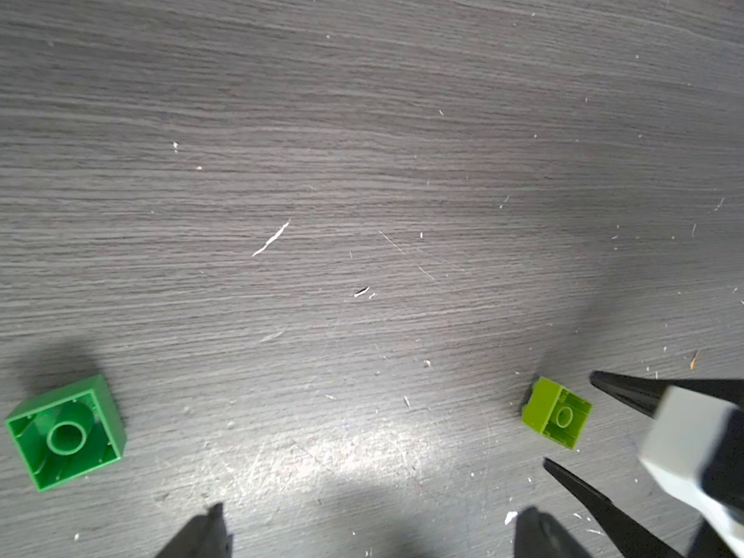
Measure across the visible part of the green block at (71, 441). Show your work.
True size ≈ 3.4 cm
Endpoints: (51, 391), (84, 472)
Apparent size = sqrt((84 - 51)^2 + (472 - 391)^2) = 87 px
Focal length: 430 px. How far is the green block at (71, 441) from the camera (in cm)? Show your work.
Distance from the camera = focal length * true size / apparent size = 430 * 3.4 / 87 = 16.8 cm
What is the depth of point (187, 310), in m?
0.204
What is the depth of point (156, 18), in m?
0.183
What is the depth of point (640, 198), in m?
0.299
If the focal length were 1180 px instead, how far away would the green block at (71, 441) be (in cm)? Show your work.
Distance from the camera = focal length * true size / apparent size = 1180 * 3.4 / 87 = 46.1 cm
